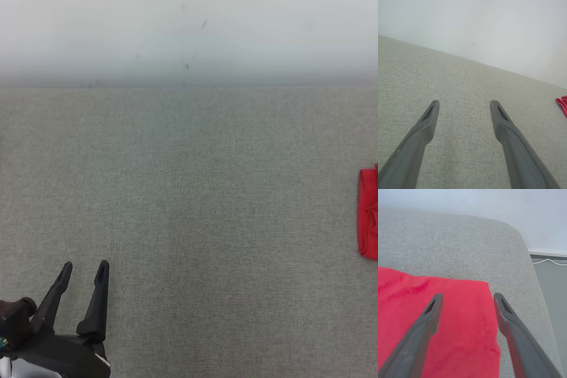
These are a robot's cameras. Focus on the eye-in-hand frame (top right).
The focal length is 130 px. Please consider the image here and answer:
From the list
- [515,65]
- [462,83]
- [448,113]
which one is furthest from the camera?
[515,65]

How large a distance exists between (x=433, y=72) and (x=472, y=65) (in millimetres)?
142

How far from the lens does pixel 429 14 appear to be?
439 mm

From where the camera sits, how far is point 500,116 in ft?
0.28

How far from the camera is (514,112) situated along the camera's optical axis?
0.26m

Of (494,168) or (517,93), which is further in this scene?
(517,93)

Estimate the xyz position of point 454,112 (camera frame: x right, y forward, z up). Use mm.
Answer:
(-29, 198, -28)

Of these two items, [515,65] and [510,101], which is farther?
[515,65]

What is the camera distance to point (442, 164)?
144mm

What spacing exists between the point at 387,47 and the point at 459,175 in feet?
0.94

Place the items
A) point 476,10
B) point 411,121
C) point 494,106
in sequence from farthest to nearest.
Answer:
point 476,10
point 411,121
point 494,106

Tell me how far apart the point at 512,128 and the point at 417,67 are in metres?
0.23

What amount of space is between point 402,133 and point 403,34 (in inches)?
18.08

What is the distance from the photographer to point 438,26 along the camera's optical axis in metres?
0.47

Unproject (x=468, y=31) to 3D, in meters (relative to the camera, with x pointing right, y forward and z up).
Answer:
(-0.017, 0.507, 0.256)

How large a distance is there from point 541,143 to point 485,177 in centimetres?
13.3

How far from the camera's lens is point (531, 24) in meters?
0.54

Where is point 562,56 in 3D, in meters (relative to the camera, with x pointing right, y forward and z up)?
(0.469, 0.690, 0.201)

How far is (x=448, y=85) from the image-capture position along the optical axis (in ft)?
0.79

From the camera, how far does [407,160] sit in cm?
5.9

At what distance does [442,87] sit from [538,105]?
0.791 ft

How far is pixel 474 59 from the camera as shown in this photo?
1.966ft

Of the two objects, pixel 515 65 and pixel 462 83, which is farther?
pixel 515 65
